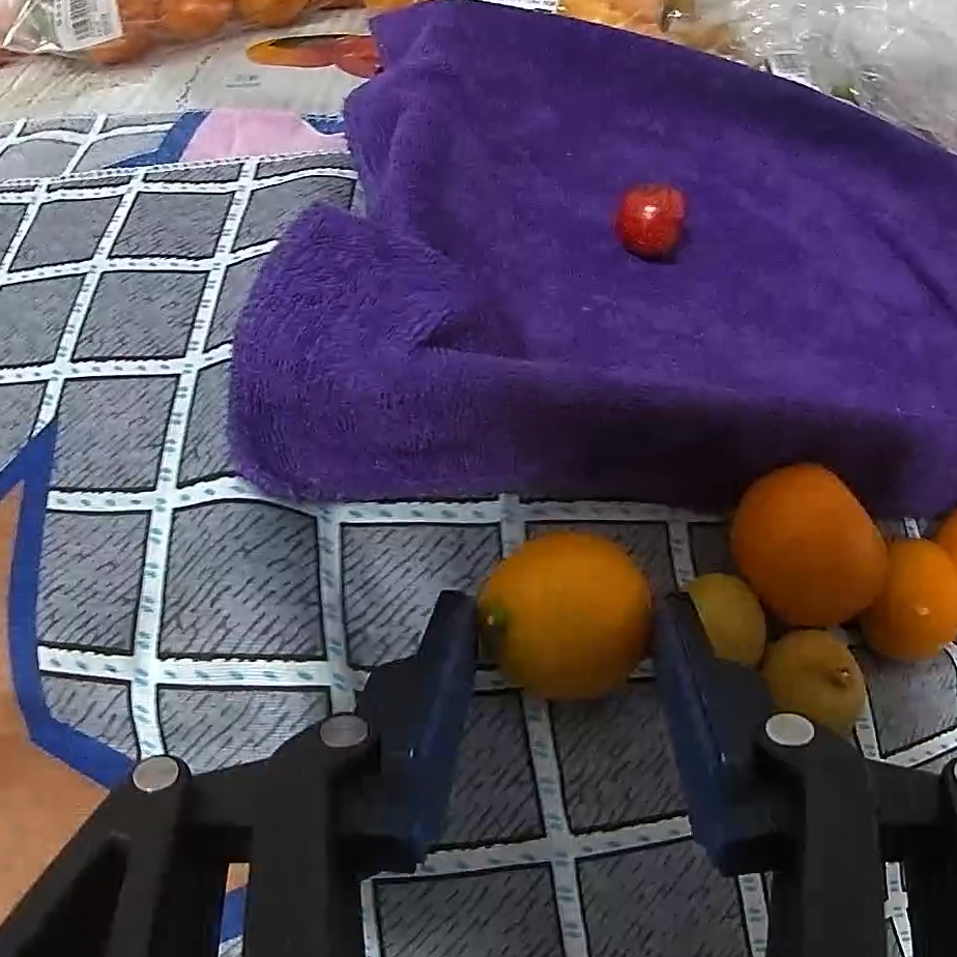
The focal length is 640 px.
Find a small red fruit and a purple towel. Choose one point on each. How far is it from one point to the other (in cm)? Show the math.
Small red fruit: pixel (651, 213), depth ≈ 18.9 cm
Purple towel: pixel (472, 340), depth ≈ 13.1 cm
Difference in the image plane ≈ 6.9 cm
Depth difference = 18.9 - 13.1 = 5.8 cm
Distance = √(difference in the image plane² + depth difference²) = √(6.9² + 5.8²) = 9.0 cm
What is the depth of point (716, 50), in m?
0.280
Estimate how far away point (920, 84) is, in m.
0.279
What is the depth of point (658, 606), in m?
0.113
